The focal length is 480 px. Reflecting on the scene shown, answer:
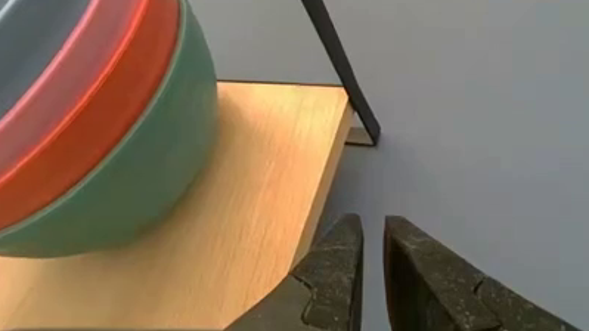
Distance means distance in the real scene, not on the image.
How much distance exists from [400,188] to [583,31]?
130mm

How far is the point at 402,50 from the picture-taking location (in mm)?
288

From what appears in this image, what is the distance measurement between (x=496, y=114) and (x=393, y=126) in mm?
55

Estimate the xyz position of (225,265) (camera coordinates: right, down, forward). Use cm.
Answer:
(-2.9, 4.3, 20.9)

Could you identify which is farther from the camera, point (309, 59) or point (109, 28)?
point (309, 59)

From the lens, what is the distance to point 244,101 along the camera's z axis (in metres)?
0.255

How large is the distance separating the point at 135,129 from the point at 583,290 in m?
0.183

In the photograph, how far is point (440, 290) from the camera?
6.9cm

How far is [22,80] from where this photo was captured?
5.40 inches

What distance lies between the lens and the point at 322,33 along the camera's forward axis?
0.193m

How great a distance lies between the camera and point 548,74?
0.784ft

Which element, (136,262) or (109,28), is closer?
(109,28)

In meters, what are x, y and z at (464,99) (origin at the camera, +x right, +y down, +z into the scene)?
(0.092, -0.036, 0.253)

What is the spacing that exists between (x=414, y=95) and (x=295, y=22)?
117mm

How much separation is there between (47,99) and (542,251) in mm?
195

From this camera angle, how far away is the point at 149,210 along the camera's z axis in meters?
0.191

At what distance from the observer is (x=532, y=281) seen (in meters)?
0.195

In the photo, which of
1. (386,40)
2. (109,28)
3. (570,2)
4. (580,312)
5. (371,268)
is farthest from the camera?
(386,40)

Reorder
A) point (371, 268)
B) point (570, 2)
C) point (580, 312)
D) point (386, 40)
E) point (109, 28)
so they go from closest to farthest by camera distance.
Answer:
point (109, 28) < point (580, 312) < point (371, 268) < point (570, 2) < point (386, 40)

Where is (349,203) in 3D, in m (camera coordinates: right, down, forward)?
(0.029, 0.020, 0.252)

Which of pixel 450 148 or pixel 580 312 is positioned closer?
pixel 580 312

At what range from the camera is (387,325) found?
208mm

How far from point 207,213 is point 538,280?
14.8 centimetres
